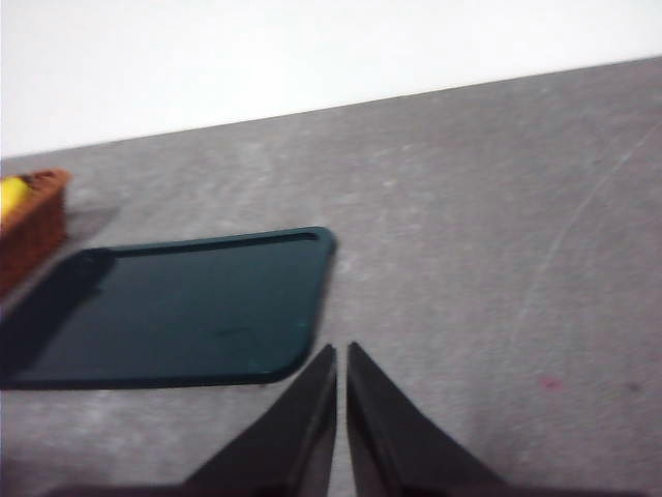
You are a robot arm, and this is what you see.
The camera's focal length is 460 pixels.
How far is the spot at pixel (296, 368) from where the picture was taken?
Depth: 28 centimeters.
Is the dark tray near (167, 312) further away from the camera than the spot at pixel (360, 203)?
no
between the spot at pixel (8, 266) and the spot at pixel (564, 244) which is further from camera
The farther one is the spot at pixel (8, 266).
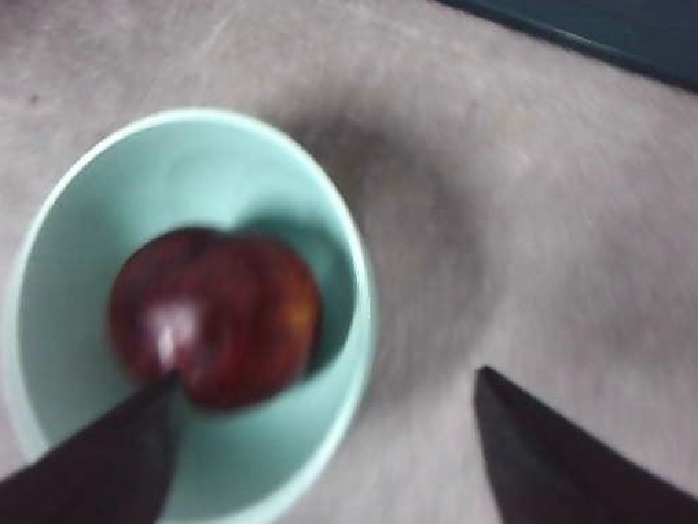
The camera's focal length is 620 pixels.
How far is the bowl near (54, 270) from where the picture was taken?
Depth: 20 centimeters.
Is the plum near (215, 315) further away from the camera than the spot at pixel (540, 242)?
no
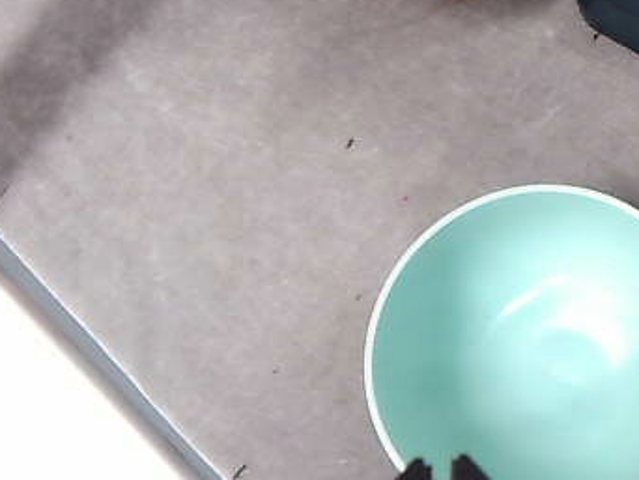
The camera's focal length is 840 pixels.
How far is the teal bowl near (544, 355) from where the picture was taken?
Depth: 32 centimeters.
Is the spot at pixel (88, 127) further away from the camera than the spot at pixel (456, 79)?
yes
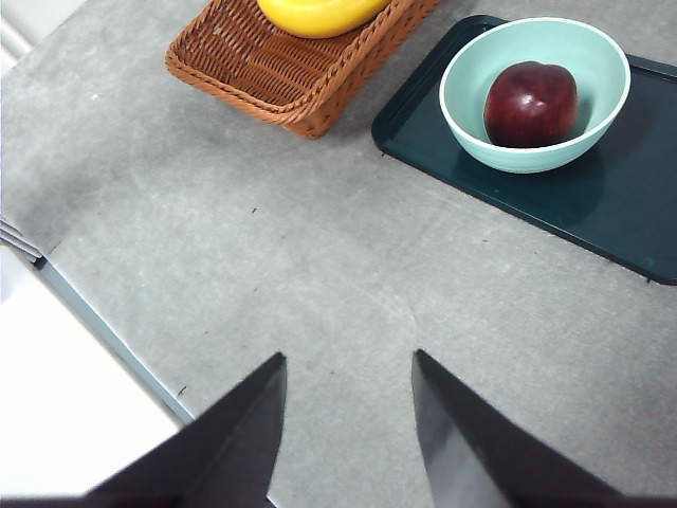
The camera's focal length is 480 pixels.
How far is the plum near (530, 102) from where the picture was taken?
Depth: 32 centimeters.
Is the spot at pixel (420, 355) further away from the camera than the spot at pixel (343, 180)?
no
